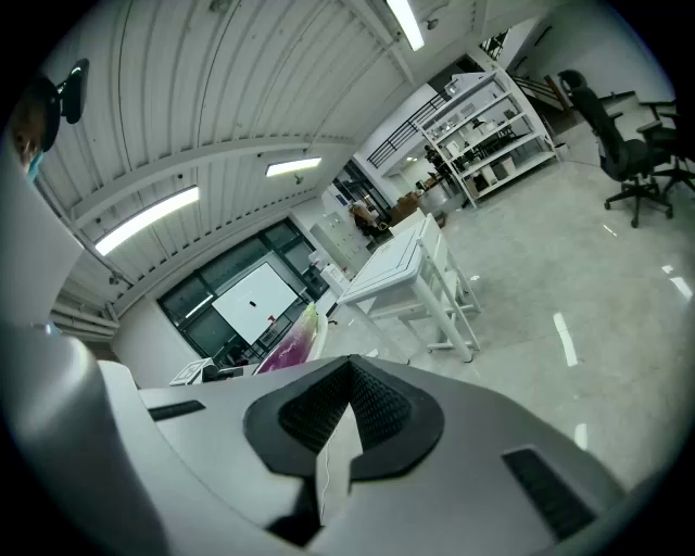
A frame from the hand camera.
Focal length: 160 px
Operator: I want to know how far pixel 340,262 is from the camera. Measure in metres.
Robot: Estimated at 3.54 metres.
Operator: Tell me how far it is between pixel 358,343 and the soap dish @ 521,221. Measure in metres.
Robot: I'd need a view that shows the soap dish, and this one doesn't.
Operator: Please tell me the depth of the table @ 400,260 as seen from the camera. Measure in metres.
Robot: Around 0.77 metres.
Operator: Which is nearer to the camera, would you say: pixel 471,301 or pixel 357,212?
Robot: The nearer one is pixel 471,301.
